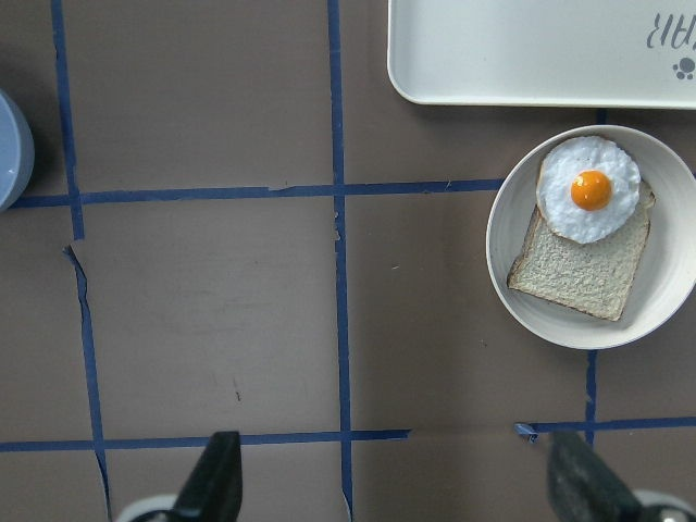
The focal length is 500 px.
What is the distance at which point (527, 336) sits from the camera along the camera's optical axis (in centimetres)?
48.5

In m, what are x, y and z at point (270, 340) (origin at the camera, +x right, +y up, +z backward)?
(-0.077, -0.074, -0.481)

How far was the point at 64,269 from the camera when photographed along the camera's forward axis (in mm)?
469

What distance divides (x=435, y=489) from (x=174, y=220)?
0.365m

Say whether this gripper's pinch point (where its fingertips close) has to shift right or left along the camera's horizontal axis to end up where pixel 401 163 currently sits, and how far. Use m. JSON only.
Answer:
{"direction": "right", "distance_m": 0.034}

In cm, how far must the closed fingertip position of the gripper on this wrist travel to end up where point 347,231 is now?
32.1

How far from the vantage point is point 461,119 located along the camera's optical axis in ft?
1.499

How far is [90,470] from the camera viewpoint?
49.5cm

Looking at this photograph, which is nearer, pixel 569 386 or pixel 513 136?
pixel 513 136

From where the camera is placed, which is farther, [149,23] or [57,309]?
[57,309]

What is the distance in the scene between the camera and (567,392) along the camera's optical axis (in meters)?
0.493

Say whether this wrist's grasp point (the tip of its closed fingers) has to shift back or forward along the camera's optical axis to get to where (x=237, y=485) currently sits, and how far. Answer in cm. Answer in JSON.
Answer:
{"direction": "back", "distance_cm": 1.8}

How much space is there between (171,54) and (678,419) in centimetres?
59.4

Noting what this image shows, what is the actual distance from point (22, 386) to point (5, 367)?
0.94 inches

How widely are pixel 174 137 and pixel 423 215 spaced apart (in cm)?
23.7

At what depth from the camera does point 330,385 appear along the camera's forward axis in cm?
48.8

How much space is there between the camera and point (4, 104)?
16.41 inches

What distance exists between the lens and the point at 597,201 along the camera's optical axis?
43.4 centimetres

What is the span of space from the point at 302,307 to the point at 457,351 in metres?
0.154

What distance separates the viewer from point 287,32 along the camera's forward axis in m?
0.445

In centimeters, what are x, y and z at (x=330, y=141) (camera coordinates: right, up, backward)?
(-1.9, 11.0, -45.8)

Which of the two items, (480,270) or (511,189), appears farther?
(480,270)

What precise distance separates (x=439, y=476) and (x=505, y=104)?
0.361 metres

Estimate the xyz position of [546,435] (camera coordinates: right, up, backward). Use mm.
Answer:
(193, -171, -498)

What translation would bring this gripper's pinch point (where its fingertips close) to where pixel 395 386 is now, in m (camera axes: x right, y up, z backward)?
(0.031, -0.062, -0.329)
